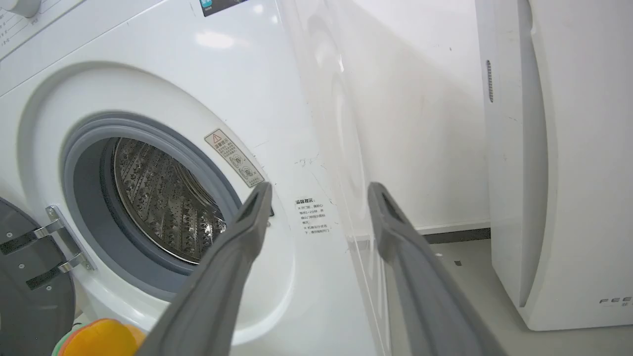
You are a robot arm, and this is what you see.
Please tell me the depth of the spot at pixel column 344, row 186 as seen from the camera.
342 mm.

Please tell me the depth of the spot at pixel column 224, row 158 as seen from the camera.
298 mm.

Roughly how far is the spot at pixel column 224, row 158 from the spot at pixel column 344, row 186 in the actual scene?
163 mm.

Not the pixel distance, the real one: how far is the spot at pixel column 533, row 106 from the spot at pixel column 501, row 292?
501 mm.

If you measured straight from the spot at pixel column 134, row 46 to the spot at pixel column 387, row 107 with a ruler, what would you get?
608 mm.

Depth to the spot at pixel column 326, row 277, please.
313 mm.

Tell me the distance from the viewpoint to the spot at pixel column 533, row 106.
363 mm.

